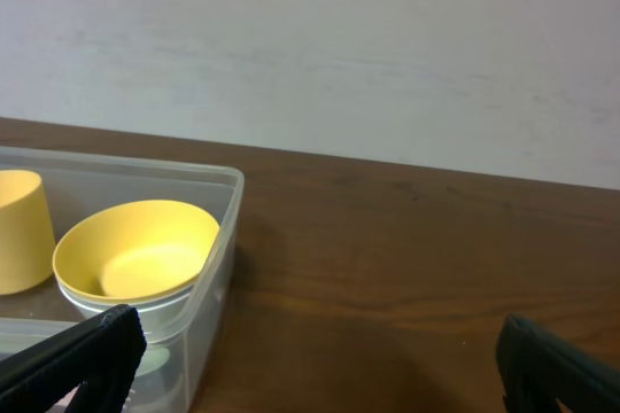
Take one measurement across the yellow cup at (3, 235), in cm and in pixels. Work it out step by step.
Real size: about 10.3 cm
Edges: (3, 170), (3, 294)
Apparent size = 294 - 170 = 124 px
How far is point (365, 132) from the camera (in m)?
0.584
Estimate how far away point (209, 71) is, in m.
0.558
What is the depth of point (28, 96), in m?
0.608
